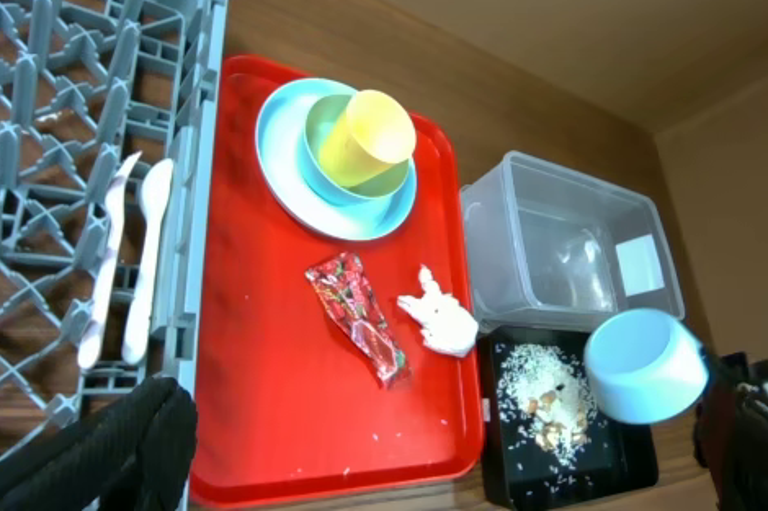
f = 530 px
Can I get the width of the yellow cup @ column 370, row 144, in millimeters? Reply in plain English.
The yellow cup @ column 370, row 144 has a width of 66 mm.
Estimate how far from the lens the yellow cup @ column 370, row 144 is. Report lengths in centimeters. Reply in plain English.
The camera sees the yellow cup @ column 370, row 144 at a depth of 48.0 cm.
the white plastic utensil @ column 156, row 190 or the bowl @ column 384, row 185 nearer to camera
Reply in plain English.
Of the white plastic utensil @ column 156, row 190 and the bowl @ column 384, row 185, the shallower in depth is the white plastic utensil.
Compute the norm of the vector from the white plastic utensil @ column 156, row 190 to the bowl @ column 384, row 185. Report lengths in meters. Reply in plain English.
The straight-line distance between the white plastic utensil @ column 156, row 190 and the bowl @ column 384, row 185 is 0.207 m.
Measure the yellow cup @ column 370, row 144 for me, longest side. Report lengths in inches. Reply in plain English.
A ruler laid along the yellow cup @ column 370, row 144 would read about 3.7 in.
